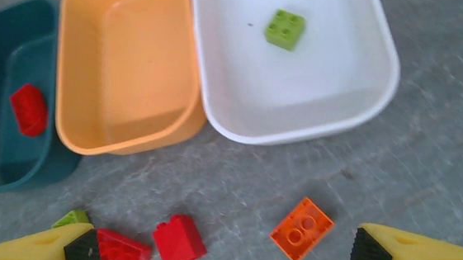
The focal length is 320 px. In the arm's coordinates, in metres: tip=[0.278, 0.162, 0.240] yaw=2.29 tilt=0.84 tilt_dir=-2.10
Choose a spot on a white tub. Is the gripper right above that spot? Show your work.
White tub: at (328, 87)
Where the gripper would land: (304, 231)
Error right in the image: about 0.031 m
Error up in the image: about 0.137 m
Image right, in the arm's axes = (cos(yaw), sin(yaw)) = (cos(2.29), sin(2.29)) = (-0.659, 0.752)
Image up, in the arm's axes = (-sin(yaw), cos(yaw)) = (-0.752, -0.659)
Move = error right * image right + error up * image up = 0.031 * (-0.659, 0.752) + 0.137 * (-0.752, -0.659) = (-0.123, -0.067) m
New position = tip + move = (0.278, 0.162) + (-0.123, -0.067) = (0.155, 0.095) m
Distance to move = sqrt((-0.123)^2 + (-0.067)^2) = 0.140 m
Lined up (within 0.02 m)? 0.140 >= 0.02, so no
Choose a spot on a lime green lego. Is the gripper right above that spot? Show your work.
Lime green lego: at (284, 29)
Where the gripper would land: (304, 231)
Error right in the image: about -0.005 m
Error up in the image: about 0.197 m
Image right, in the arm's axes = (cos(yaw), sin(yaw)) = (cos(2.29), sin(2.29)) = (-0.659, 0.752)
Image up, in the arm's axes = (-sin(yaw), cos(yaw)) = (-0.752, -0.659)
Move = error right * image right + error up * image up = -0.005 * (-0.659, 0.752) + 0.197 * (-0.752, -0.659) = (-0.145, -0.134) m
New position = tip + move = (0.278, 0.162) + (-0.145, -0.134) = (0.133, 0.028) m
Distance to move = sqrt((-0.145)^2 + (-0.134)^2) = 0.197 m
Lined up (within 0.02 m)? 0.197 >= 0.02, so no
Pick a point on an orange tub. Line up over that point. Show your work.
Orange tub: at (129, 45)
Where the gripper would land: (304, 231)
Error right in the image: about -0.206 m
Error up in the image: about 0.227 m
Image right, in the arm's axes = (cos(yaw), sin(yaw)) = (cos(2.29), sin(2.29)) = (-0.659, 0.752)
Image up, in the arm's axes = (-sin(yaw), cos(yaw)) = (-0.752, -0.659)
Move = error right * image right + error up * image up = -0.206 * (-0.659, 0.752) + 0.227 * (-0.752, -0.659) = (-0.035, -0.305) m
New position = tip + move = (0.278, 0.162) + (-0.035, -0.305) = (0.243, -0.143) m
Distance to move = sqrt((-0.035)^2 + (-0.305)^2) = 0.307 m
Lined up before the move (within 0.02 m)? 0.307 >= 0.02, so no
